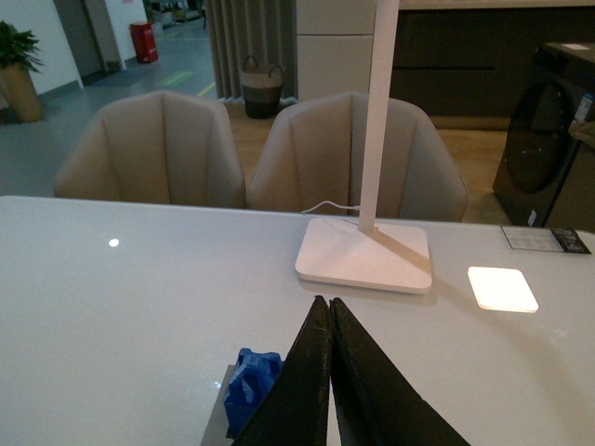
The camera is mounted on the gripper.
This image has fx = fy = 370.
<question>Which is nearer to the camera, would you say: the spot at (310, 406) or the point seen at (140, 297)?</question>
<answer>The spot at (310, 406).</answer>
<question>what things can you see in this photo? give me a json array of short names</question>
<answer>["white table", "two beige chairs", "white stand with a pole", "crumpled blue object", "black gripper", "dark front-loading appliance", "woven basket", "curtain", "potted plant", "red bin"]</answer>
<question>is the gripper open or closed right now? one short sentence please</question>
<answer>the gripper looks closed, with its fingertips together.</answer>
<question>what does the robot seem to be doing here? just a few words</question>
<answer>reaching for the crumpled blue object</answer>
